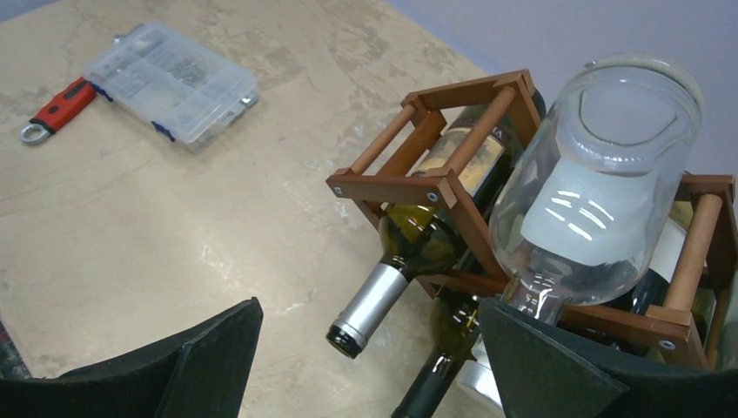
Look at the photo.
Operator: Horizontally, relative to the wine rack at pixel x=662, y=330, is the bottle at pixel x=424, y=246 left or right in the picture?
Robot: left
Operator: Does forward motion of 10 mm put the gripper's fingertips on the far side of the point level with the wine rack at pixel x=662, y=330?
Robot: no
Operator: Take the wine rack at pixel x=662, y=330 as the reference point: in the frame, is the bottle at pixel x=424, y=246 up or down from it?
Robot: up
